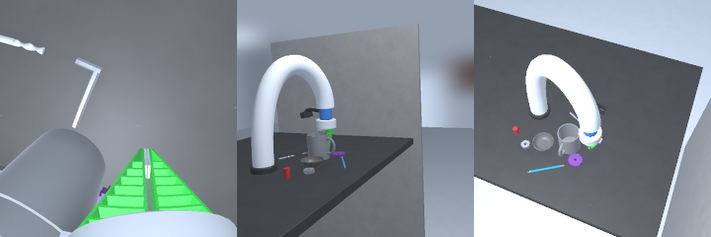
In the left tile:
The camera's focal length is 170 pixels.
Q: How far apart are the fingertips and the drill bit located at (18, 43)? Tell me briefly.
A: Right now, the drill bit located at (18, 43) is 15.8 centimeters from the gripper tips.
